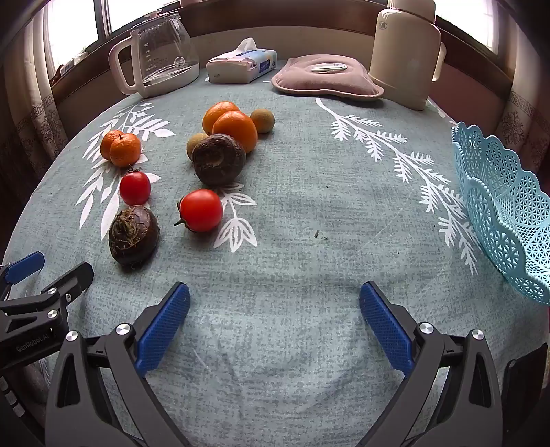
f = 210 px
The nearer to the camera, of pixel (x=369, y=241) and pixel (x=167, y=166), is pixel (x=369, y=241).
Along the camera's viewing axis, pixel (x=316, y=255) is 12.3 centimeters out.
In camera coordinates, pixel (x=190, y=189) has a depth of 16.0 centimeters.
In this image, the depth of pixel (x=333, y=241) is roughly 12.8 centimeters.
